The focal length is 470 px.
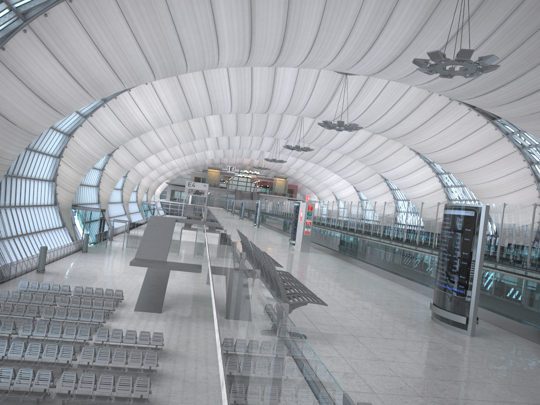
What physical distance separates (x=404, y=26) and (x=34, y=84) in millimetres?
20928

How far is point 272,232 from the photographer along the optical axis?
28738 millimetres

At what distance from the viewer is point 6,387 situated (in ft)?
46.9

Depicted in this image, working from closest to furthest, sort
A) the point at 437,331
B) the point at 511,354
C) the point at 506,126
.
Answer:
the point at 511,354
the point at 437,331
the point at 506,126

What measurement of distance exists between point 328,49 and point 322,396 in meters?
30.3

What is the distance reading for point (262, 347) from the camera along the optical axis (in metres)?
2.26

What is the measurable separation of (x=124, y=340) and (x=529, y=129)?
33.8 m

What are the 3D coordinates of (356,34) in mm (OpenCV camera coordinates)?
(5162, -9995, 27828)

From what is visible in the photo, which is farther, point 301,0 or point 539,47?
point 539,47

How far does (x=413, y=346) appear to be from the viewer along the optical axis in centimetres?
572

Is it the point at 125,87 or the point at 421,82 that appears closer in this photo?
the point at 125,87

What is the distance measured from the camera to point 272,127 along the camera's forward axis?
6449 cm

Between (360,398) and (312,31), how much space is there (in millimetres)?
26403

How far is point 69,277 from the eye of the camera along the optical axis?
3234 centimetres

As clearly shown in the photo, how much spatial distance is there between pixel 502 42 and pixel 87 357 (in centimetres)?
2721

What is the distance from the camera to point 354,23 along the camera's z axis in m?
26.8

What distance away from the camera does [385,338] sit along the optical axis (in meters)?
5.94

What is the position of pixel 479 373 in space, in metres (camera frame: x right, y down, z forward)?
(2.20, 1.80, 4.93)

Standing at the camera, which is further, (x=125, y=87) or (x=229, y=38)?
(x=125, y=87)

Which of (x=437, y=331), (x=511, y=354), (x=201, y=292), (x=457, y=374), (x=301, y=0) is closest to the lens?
(x=457, y=374)

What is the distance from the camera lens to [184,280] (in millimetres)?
36433

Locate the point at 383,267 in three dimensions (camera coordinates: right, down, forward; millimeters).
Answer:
(3089, 1764, 12772)

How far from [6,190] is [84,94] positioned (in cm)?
1101
